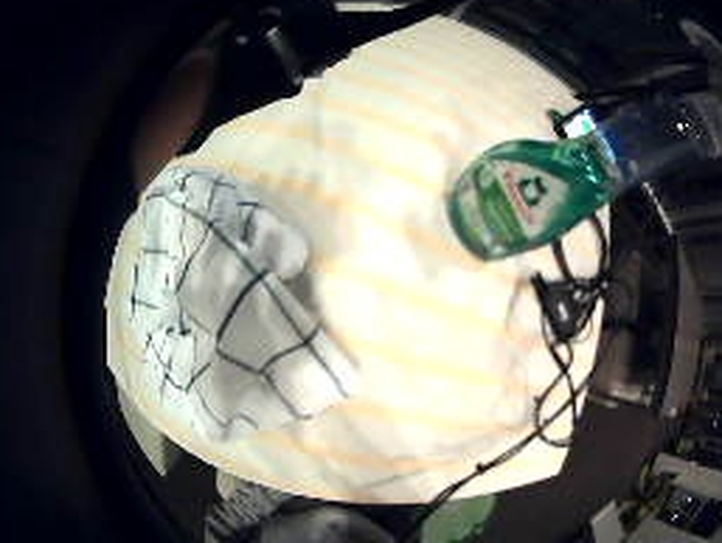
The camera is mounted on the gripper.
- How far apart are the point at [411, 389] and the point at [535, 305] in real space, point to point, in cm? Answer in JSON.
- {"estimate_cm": 19.3}
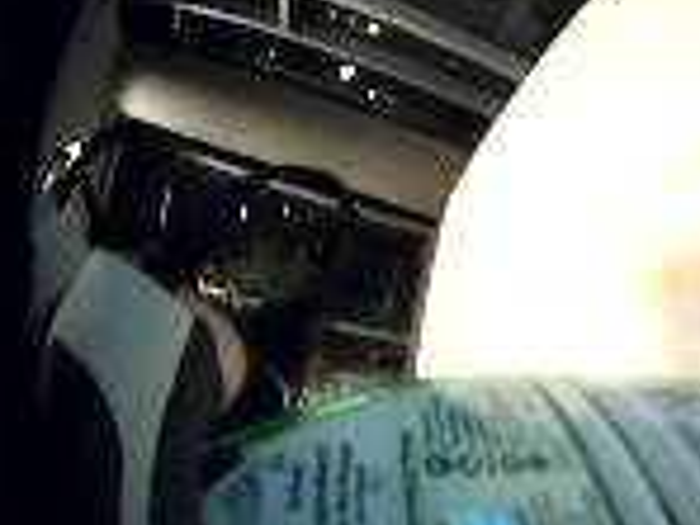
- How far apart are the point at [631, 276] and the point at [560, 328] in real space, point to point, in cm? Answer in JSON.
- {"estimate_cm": 8.2}
